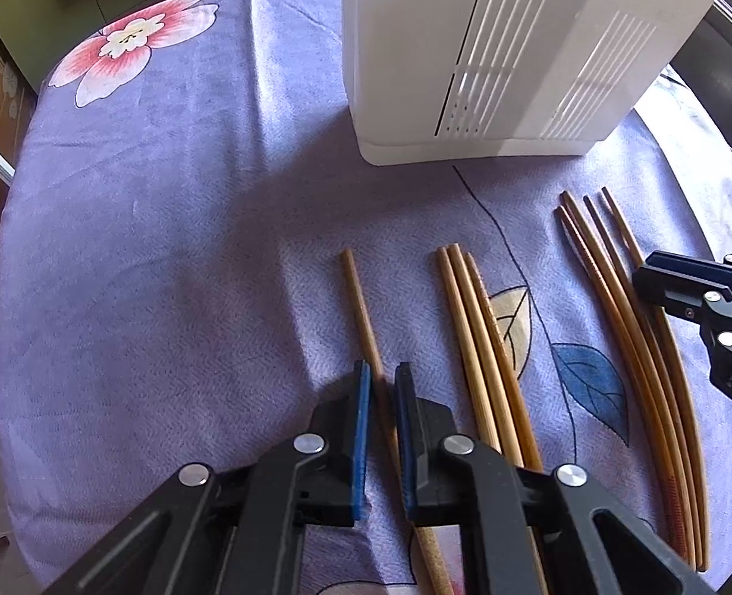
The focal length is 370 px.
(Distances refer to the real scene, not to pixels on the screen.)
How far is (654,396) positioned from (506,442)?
0.268 ft

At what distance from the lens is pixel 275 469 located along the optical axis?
0.235 feet

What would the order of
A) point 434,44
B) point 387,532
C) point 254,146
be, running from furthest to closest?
point 254,146
point 387,532
point 434,44

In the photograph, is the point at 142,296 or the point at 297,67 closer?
the point at 142,296

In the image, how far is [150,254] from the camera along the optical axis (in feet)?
0.461

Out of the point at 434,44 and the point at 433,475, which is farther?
the point at 434,44

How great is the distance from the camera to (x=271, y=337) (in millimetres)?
133

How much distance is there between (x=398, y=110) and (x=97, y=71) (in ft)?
0.826

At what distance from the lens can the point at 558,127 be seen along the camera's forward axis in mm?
138

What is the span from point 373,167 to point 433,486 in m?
0.132

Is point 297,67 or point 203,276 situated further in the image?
point 297,67

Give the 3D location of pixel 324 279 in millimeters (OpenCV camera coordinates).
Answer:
(-16, -7, 140)

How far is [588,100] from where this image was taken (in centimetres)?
11.9

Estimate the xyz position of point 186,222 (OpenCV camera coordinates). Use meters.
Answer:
(-0.080, -0.033, 0.146)

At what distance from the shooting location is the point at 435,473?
7.2 cm

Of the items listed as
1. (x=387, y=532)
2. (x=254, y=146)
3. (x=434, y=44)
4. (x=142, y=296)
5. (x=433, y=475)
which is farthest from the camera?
(x=254, y=146)

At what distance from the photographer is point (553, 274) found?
146 millimetres

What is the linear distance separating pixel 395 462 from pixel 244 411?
5.7cm

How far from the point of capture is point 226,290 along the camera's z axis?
13.7 cm

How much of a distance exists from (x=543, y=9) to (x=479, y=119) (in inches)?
2.26

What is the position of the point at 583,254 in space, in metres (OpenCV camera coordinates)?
(0.101, -0.019, 0.147)

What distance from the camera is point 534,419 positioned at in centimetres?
12.7

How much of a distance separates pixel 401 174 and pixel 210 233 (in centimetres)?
8.7
